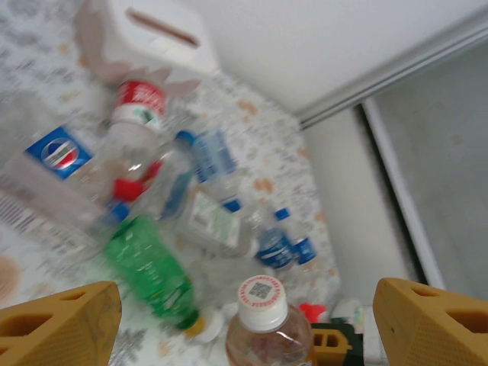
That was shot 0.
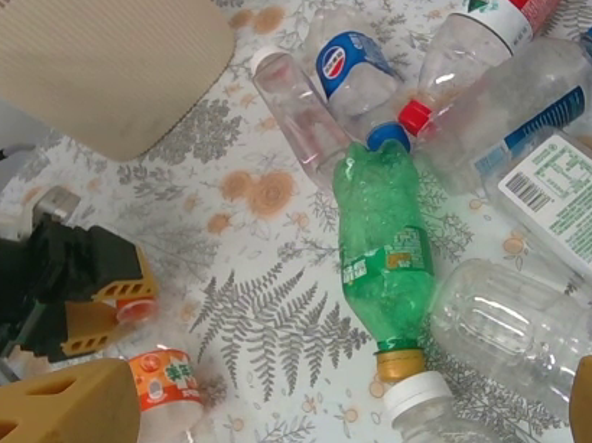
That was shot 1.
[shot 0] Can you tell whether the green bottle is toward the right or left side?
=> left
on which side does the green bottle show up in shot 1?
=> right
